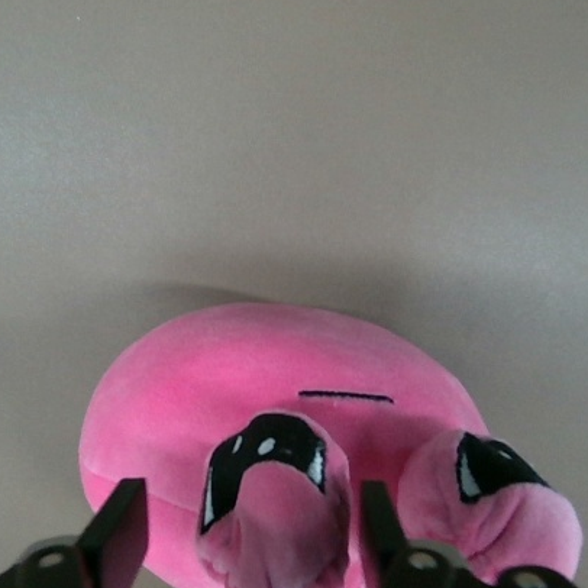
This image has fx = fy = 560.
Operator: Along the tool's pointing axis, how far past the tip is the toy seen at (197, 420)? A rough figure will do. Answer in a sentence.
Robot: Projected onto the approach axis, the distance from the fingertips to the toy seen at (197, 420) comes to 4 centimeters.
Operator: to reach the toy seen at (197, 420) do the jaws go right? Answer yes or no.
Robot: no
